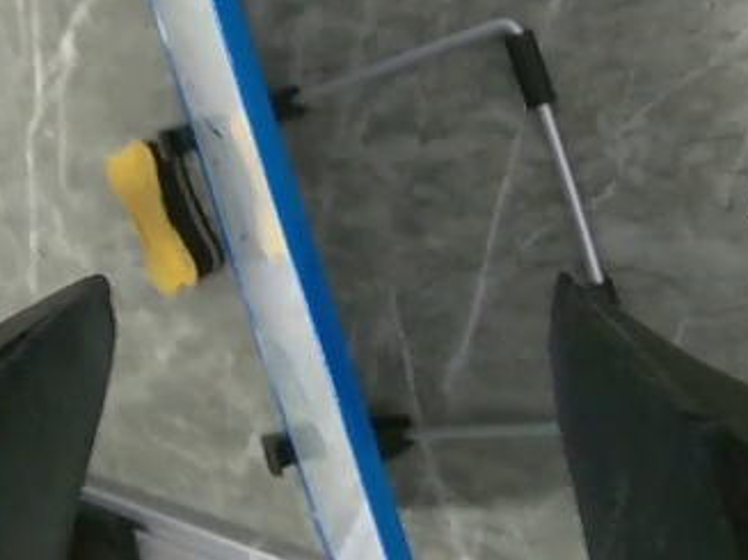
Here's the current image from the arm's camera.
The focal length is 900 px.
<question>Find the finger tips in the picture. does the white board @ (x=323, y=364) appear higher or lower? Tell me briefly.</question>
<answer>In the picture, the white board @ (x=323, y=364) appears lower than the finger tips.</answer>
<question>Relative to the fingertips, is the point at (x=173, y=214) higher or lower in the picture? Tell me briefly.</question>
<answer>In the picture, the point at (x=173, y=214) appears higher than the fingertips.</answer>
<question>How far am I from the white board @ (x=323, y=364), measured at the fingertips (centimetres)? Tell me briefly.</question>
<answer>Close to 5.2 cm.</answer>
